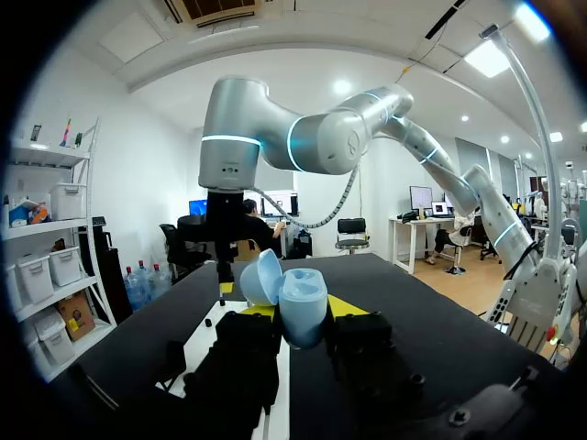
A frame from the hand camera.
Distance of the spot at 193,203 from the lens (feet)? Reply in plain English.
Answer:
Its depth is about 8.3 feet.
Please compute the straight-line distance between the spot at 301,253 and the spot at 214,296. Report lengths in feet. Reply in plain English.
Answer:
approx 7.2 feet
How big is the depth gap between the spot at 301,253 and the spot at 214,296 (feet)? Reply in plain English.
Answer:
7.2 feet.
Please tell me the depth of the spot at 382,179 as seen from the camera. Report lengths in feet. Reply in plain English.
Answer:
Around 8.8 feet.
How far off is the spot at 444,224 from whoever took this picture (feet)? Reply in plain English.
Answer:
It's about 8.5 feet away.
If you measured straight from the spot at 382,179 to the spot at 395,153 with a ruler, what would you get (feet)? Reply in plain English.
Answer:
About 1.6 feet apart.
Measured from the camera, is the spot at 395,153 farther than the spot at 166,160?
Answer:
yes
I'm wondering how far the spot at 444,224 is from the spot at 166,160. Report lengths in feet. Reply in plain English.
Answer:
My estimate is 14.6 feet.
